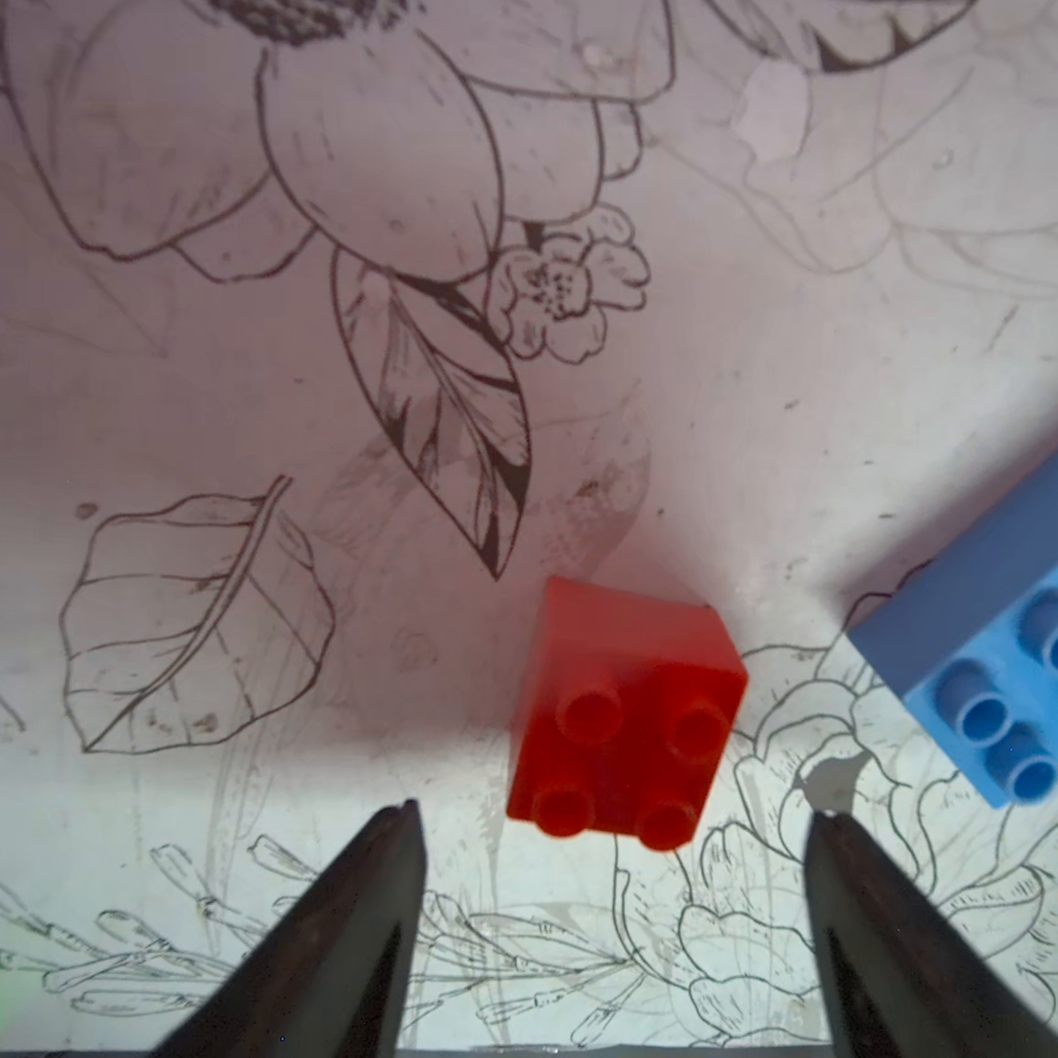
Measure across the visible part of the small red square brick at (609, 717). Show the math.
Actual span ≈ 3.1 cm
Endpoints: (520, 699), (727, 741)
Span in the image = √((727 − 520)² + (741 − 699)²) = 211 px
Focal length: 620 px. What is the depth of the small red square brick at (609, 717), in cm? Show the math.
Distance from the camera = focal length × actual span / span in the image = 620 × 3.1 / 211 = 9.1 cm
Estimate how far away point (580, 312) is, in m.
0.094
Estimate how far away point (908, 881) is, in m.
0.074
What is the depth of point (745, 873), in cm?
13.1
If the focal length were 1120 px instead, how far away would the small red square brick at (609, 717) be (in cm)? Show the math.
Distance from the camera = focal length × actual span / span in the image = 1120 × 3.1 / 211 = 16.5 cm
